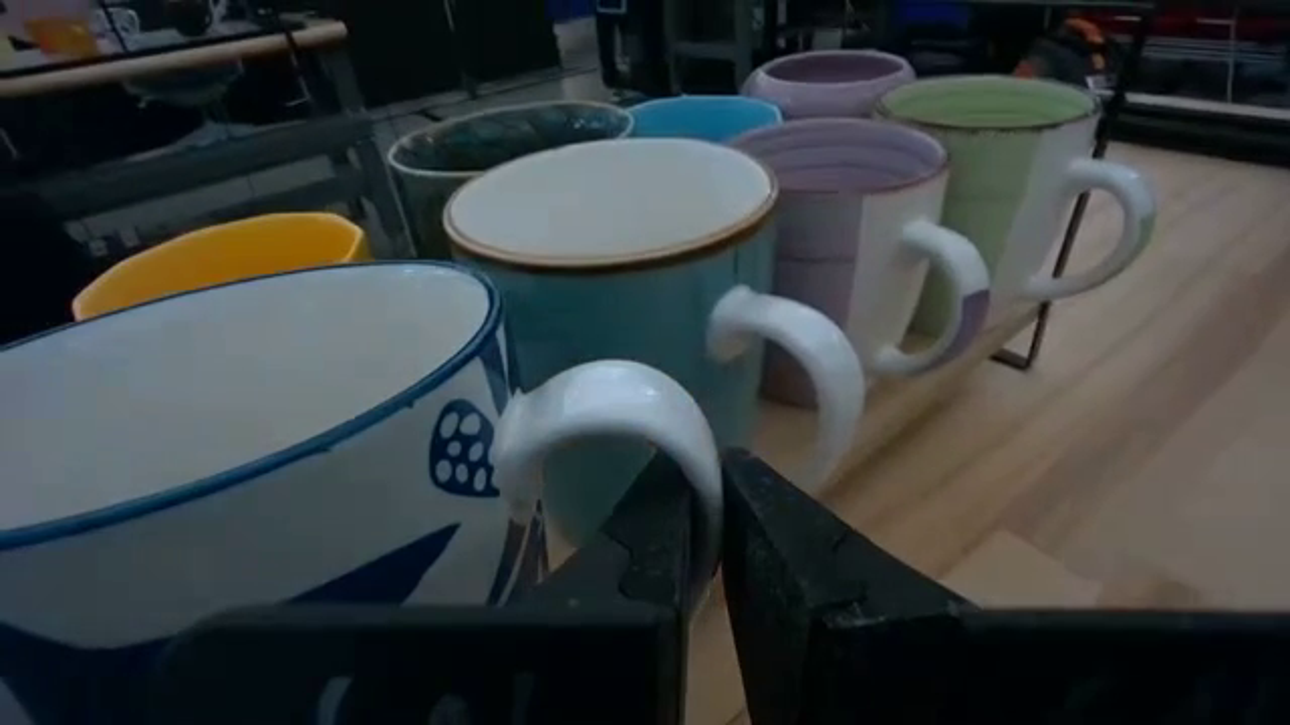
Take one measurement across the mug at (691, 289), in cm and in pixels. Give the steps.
Actual span ≈ 11.4 cm
Edges: (449, 201), (849, 347)
Apparent span = √((849 − 449)² + (347 − 201)²) = 426 px
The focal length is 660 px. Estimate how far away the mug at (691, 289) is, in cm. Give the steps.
Distance from the camera = focal length × actual span / apparent span = 660 × 11.4 / 426 = 17.7 cm
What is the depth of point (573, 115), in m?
0.290
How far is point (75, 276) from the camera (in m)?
1.862
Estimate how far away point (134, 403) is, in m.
0.114
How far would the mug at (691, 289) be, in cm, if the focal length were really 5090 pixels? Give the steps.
Distance from the camera = focal length × actual span / apparent span = 5090 × 11.4 / 426 = 136.2 cm
